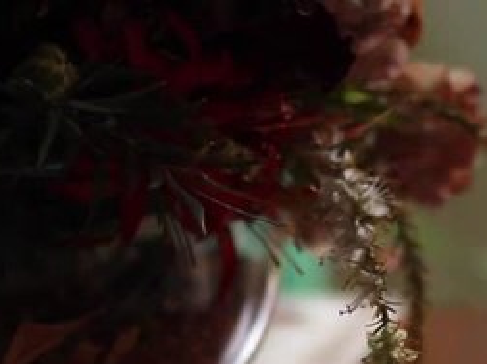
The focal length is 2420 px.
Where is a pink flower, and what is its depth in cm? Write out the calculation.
Pixel: (434, 135)
Edges: (418, 201), (451, 68)
Size in pixels = √((451 - 418)² + (201 - 68)²) = 137 px
Physical size ≈ 6.8 cm
Depth = focal length × physical size / size in pixels = 2420 × 6.8 / 137 = 120.1 cm
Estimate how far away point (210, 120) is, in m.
1.03
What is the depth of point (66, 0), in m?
1.02
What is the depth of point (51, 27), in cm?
103.2
